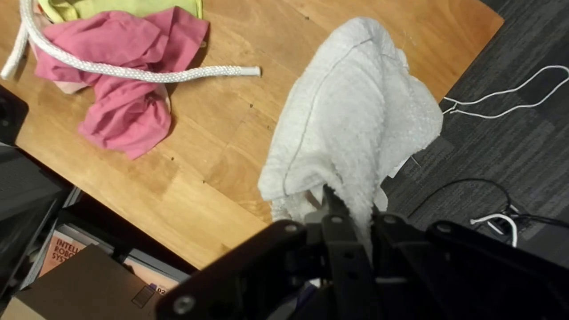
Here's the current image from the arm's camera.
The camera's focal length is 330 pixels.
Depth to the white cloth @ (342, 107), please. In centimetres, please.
About 16.2 centimetres.
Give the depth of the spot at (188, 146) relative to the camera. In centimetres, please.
About 54.4 centimetres.
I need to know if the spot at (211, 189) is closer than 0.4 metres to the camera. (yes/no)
No.
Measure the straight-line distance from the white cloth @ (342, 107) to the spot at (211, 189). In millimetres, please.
About 429 millimetres.
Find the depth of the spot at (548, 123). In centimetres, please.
About 137.8 centimetres.
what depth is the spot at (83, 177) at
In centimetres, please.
About 58.4 centimetres.
